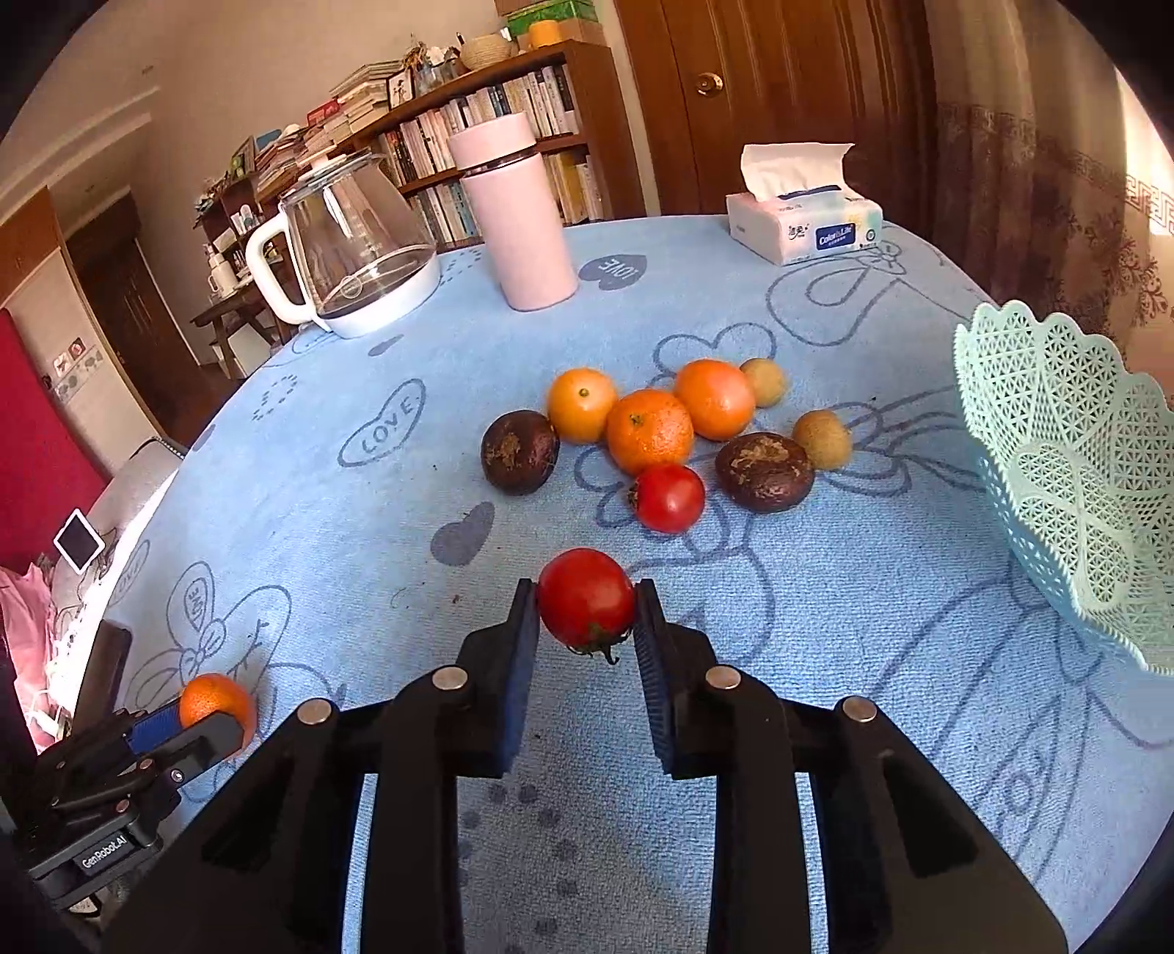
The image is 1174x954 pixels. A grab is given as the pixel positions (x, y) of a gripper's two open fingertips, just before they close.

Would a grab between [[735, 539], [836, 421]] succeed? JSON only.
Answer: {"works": true}

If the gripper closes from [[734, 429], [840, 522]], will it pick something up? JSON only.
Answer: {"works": false, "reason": "blocked"}

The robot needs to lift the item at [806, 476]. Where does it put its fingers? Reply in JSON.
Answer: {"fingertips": [[781, 420], [844, 492]]}

